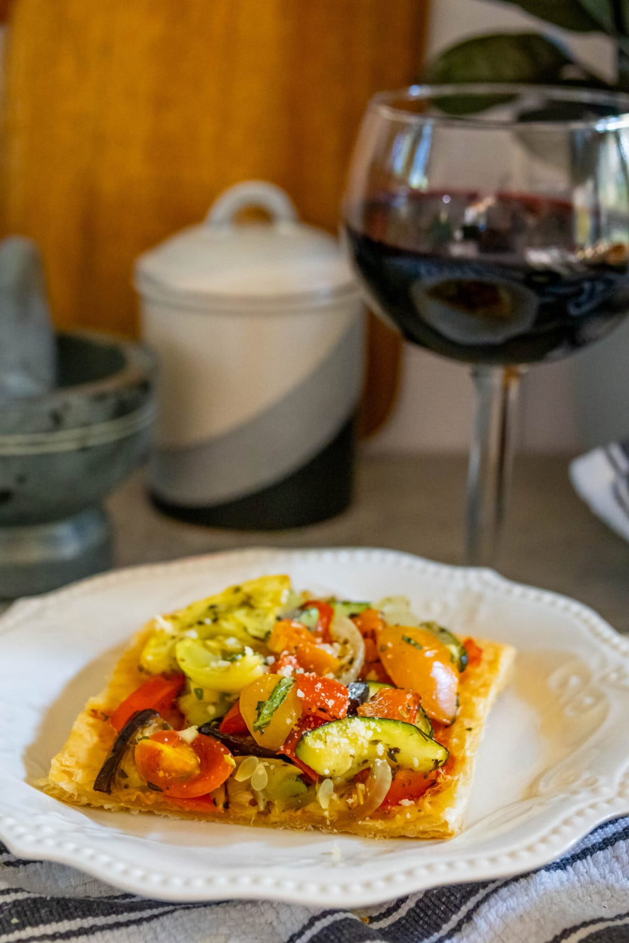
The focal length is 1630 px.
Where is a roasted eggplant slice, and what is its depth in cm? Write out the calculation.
Location: (239, 743)
Endpoints: (199, 727), (286, 760)
Apparent span = √((286 − 199)² + (760 − 727)²) = 93 px
Physical span ≈ 2.7 cm
Depth = focal length × physical span ÷ apparent span = 1630 × 2.7 ÷ 93 = 47.3 cm
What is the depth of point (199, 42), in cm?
79.0
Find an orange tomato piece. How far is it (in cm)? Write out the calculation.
Location: (183, 764)
Endpoints: (134, 757), (231, 770)
Apparent span = √((231 − 134)² + (770 − 757)²) = 98 px
Physical span ≈ 2.8 cm
Depth = focal length × physical span ÷ apparent span = 1630 × 2.8 ÷ 98 = 46.6 cm
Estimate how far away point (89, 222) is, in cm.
81.9
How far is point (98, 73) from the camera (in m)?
0.793
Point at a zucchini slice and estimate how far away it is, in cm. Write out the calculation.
Location: (369, 747)
Endpoints: (295, 749), (444, 747)
Apparent span = √((444 − 295)² + (749 − 747)²) = 149 px
Physical span ≈ 4.3 cm
Depth = focal length × physical span ÷ apparent span = 1630 × 4.3 ÷ 149 = 47.0 cm
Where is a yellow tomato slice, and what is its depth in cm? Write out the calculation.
Location: (421, 668)
Endpoints: (388, 625), (455, 714)
Apparent span = √((455 − 388)² + (714 − 625)²) = 111 px
Physical span ≈ 3.5 cm
Depth = focal length × physical span ÷ apparent span = 1630 × 3.5 ÷ 111 = 51.4 cm
